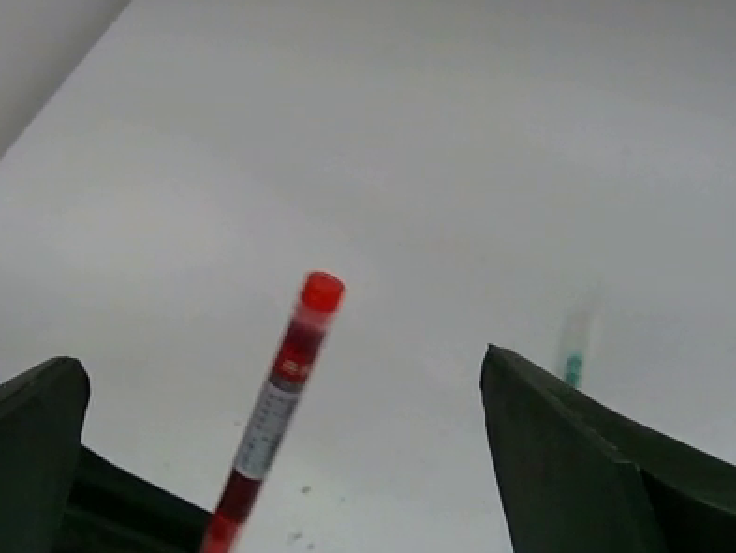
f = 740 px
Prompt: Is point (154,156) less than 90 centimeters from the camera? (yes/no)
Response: yes

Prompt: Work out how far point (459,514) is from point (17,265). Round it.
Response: 46 centimeters

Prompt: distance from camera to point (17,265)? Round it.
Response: 65 centimeters

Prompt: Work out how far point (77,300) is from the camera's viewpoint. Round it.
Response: 59 centimeters

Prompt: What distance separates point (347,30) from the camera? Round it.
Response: 63 centimeters

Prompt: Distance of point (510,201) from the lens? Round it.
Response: 48 centimeters

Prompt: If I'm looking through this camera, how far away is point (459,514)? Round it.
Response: 40 centimeters

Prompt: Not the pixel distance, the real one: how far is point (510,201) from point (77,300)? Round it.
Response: 35 centimeters

